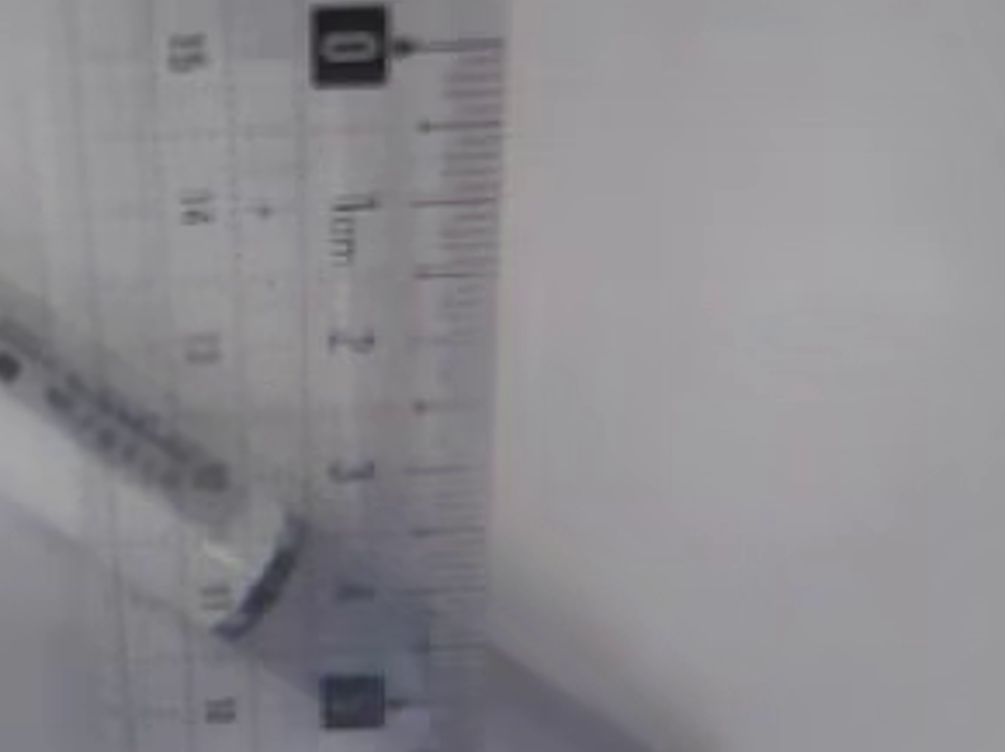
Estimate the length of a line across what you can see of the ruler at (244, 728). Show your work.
Real size ≈ 3.0 cm
Edges: (116, 727), (477, 731)
Apparent size = √((477 - 116)² + (731 - 727)²) = 361 px
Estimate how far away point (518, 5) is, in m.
0.125
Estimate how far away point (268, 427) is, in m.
0.135
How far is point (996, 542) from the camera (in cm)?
14.5
